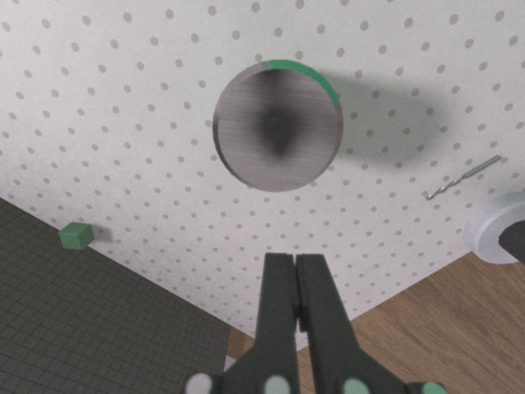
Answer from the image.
The up/down move of the end effector in its own frame that lines it up with the can is 41 millimeters up.
The distance from the fingertips to the drill bit is 264 millimeters.
To line the gripper up with the block, it needs to move 233 millimeters to the left.
The arm's lateral step to align the jaws with the can is 5 millimeters to the left.
Of the two candidates, the surface at x=146, y=222 and the surface at x=66, y=231, the one nearest the TCP is the surface at x=146, y=222.
